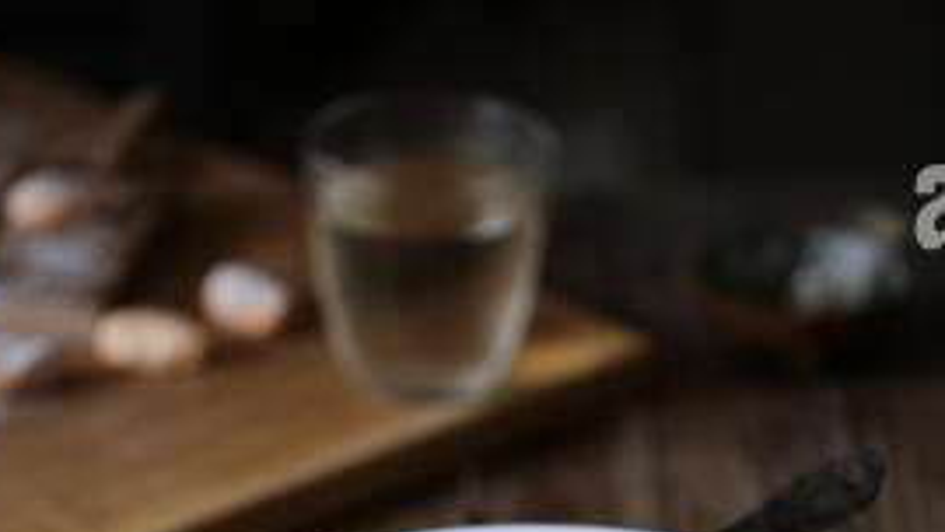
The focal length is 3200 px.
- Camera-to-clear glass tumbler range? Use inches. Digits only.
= 42.3
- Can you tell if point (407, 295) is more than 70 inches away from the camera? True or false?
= false
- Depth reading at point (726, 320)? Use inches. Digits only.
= 46.1
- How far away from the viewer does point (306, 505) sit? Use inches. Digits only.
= 41.9
